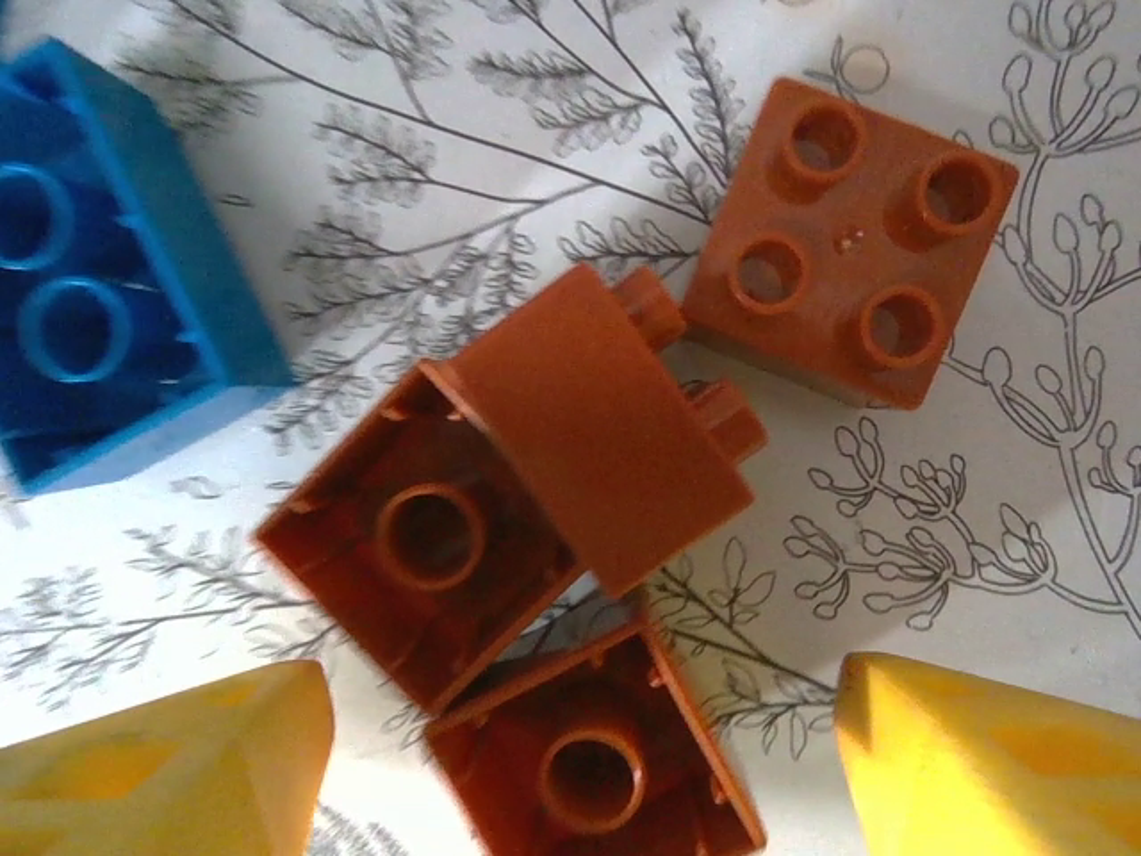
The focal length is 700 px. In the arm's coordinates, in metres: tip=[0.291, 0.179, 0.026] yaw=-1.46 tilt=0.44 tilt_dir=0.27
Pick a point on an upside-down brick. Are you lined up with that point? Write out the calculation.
Upside-down brick: at (598, 758)
Where the gripper would land: (584, 692)
Offset right in the image: about 0.002 m
Offset up in the image: about -0.007 m
Image right, in the arm's axes = (cos(yaw), sin(yaw)) = (cos(-1.46), sin(-1.46)) = (0.111, -0.994)
Image up, in the arm's axes = (-sin(yaw), cos(yaw)) = (0.994, 0.111)
Move = offset right * image right + offset up * image up = 0.002 * (0.111, -0.994) + (-0.007) * (0.994, 0.111) = (-0.007, -0.003) m
Goal = tip + move = (0.291, 0.179) + (-0.007, -0.003) = (0.284, 0.176) m
Distance to move = sqrt((-0.007)^2 + (-0.003)^2) = 0.008 m
Lined up (within 0.02 m)? 0.008 < 0.02, so yes
